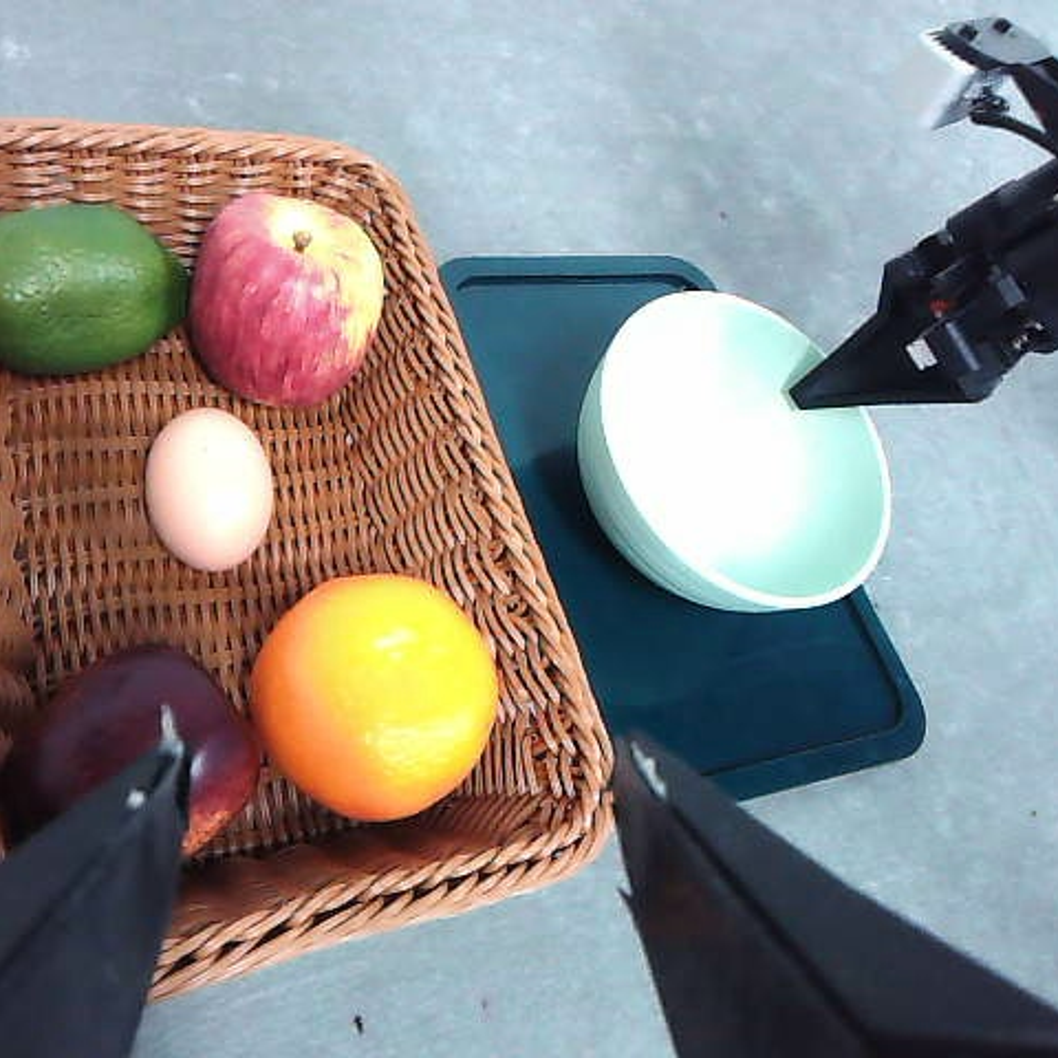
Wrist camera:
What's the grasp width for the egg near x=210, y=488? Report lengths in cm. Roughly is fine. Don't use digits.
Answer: Four centimetres.
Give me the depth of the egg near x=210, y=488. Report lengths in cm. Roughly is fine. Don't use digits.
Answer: Thirty-four centimetres.
